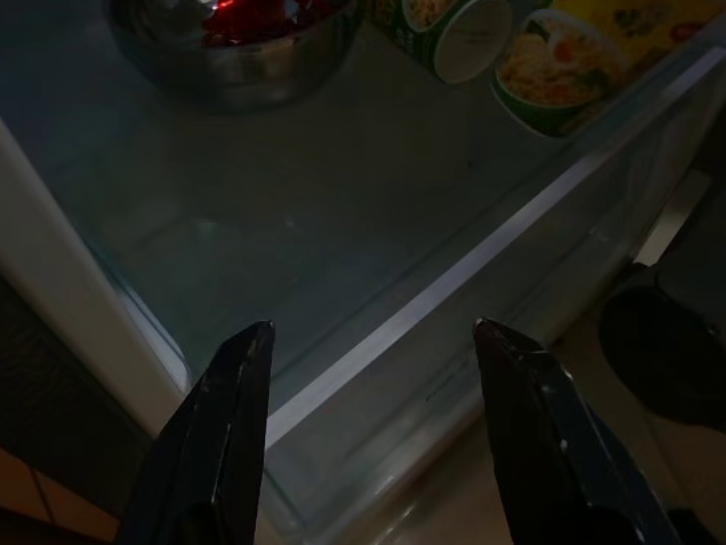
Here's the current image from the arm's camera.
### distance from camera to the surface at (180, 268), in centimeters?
31cm

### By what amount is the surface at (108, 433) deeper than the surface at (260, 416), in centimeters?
5cm

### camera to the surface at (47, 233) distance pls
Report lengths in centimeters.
10cm

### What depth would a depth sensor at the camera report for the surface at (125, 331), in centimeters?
13cm

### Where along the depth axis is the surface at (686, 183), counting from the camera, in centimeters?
51cm

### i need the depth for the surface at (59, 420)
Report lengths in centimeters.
13cm

